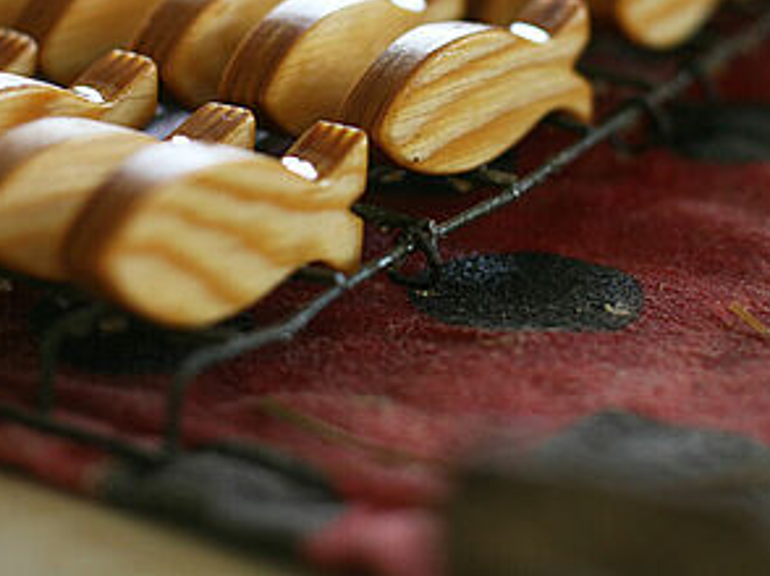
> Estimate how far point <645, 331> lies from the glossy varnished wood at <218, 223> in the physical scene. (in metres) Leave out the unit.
0.075
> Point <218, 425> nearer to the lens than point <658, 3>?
yep
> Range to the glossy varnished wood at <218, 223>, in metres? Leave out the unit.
0.372
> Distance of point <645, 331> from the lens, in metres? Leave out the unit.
0.410
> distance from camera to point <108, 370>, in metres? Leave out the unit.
0.396
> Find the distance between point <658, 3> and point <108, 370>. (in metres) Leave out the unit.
0.121
